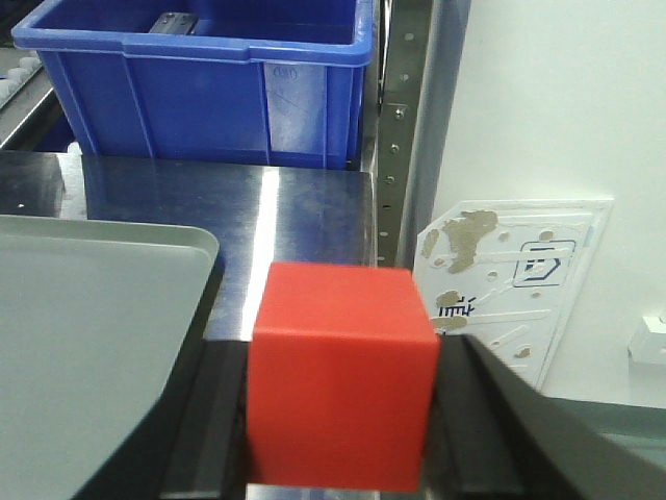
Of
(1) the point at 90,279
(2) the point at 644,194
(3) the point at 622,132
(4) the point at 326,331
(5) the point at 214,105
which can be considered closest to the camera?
(4) the point at 326,331

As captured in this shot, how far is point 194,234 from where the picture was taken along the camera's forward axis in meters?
0.452

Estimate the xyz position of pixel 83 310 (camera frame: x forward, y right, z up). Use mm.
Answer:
(395, -188, -60)

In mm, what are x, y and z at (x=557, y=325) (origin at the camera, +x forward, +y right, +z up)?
(980, 422, -175)

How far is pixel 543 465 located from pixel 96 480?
0.196 feet

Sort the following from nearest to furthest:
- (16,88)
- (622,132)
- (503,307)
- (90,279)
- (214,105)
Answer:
1. (90,279)
2. (214,105)
3. (16,88)
4. (622,132)
5. (503,307)

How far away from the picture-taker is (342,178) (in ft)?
1.853

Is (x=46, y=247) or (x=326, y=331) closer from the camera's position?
(x=326, y=331)

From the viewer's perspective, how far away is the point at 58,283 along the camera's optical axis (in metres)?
0.416

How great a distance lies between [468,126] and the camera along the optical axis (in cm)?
77.6

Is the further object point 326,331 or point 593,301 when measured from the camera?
point 593,301

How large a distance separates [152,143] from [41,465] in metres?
0.370

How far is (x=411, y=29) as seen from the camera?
61.4 cm

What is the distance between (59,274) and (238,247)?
0.475ft

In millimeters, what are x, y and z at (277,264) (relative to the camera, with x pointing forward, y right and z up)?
(118, -13, -7)

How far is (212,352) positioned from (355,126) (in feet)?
1.634

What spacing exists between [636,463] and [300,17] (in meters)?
0.866

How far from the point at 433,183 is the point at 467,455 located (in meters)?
0.782

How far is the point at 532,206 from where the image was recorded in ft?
2.745

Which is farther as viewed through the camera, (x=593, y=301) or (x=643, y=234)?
(x=593, y=301)

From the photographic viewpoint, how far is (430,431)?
9.5 centimetres

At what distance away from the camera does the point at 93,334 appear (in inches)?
14.89

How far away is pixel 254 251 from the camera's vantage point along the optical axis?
18.26 inches
